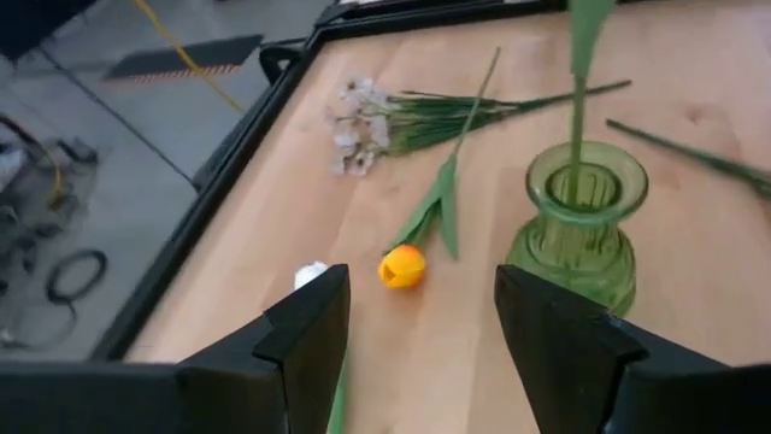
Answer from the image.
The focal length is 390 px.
**Question:** Check whether the width of the orange tulip @ x=401, y=265 is under 60 mm.
**Answer:** yes

**Question:** Which is at a greater distance from the camera, the orange tulip @ x=401, y=265 or the green vase @ x=578, y=223?
**Answer:** the orange tulip

**Question:** Checking: how far is the green vase @ x=578, y=223 from the orange tulip @ x=401, y=265? A rough figure will do.
**Answer:** 143 mm

